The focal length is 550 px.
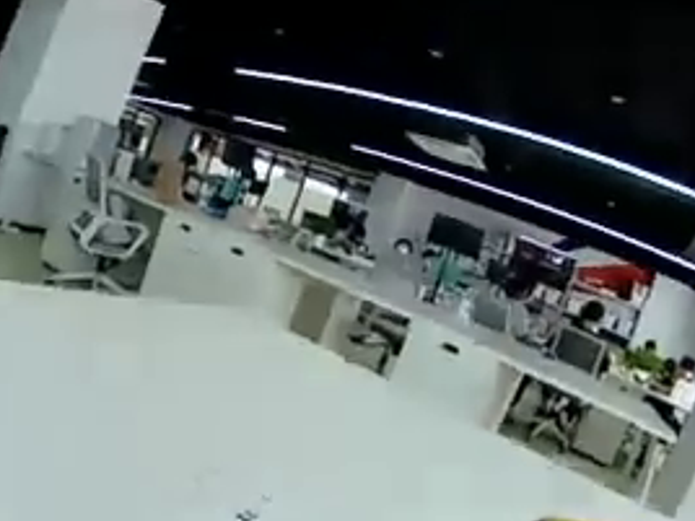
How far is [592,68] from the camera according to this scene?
327.8cm

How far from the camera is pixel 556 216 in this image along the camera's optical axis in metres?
4.927

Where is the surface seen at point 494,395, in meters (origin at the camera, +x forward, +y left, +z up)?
(2.141, -0.611, -0.537)

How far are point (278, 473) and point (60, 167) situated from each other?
402.7 cm

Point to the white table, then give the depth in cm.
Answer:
[81,457], 31.8 cm

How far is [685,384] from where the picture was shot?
14.004 feet

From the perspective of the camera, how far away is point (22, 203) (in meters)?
4.007

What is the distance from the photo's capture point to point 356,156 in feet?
16.560

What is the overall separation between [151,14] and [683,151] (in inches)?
186.51

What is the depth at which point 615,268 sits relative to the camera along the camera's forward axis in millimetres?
4741

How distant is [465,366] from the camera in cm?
213.4

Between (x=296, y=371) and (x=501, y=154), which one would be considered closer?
(x=296, y=371)

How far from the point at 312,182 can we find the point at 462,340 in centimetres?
315.2

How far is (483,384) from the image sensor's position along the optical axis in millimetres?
2097

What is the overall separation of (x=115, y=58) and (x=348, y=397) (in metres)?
4.694

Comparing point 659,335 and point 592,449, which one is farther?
point 659,335

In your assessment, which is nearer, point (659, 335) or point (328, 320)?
point (328, 320)

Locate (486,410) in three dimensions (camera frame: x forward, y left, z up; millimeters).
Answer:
(2128, -579, -599)
